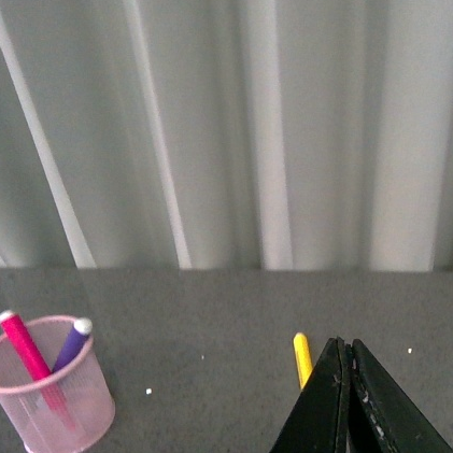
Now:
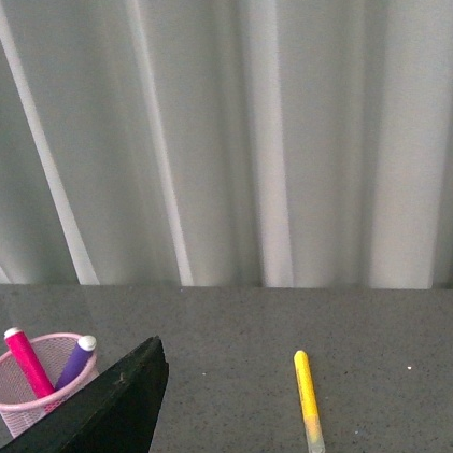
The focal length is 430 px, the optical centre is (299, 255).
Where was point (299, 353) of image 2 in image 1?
[299, 336]
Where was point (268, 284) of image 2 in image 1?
[267, 267]
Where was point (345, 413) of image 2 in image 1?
hidden
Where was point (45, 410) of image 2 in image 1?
[42, 393]
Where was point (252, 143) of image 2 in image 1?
[250, 123]
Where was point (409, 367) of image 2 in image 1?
[409, 350]
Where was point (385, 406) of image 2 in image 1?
hidden
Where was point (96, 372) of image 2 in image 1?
[93, 356]
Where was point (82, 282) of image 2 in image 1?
[79, 265]
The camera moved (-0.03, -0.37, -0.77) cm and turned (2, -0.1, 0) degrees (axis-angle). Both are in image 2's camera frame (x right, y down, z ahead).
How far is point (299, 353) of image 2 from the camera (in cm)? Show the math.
Same point in image 1: (299, 336)
Lens distortion: small
Corrected for the turn = (299, 336) rotated by (-2, 0.1, 0) degrees = (300, 352)
Disparity in x = 300 − 299 = 1 px, too small to triangulate
Depth ≈ 50.6 cm
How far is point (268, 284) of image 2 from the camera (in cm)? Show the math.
Same point in image 1: (267, 267)
Lens distortion: small
Corrected for the turn = (267, 267) rotated by (-2, 0.1, 0) degrees = (268, 282)
Disparity in y = 282 − 284 = -2 px, too small to triangulate
Depth ≈ 67.2 cm
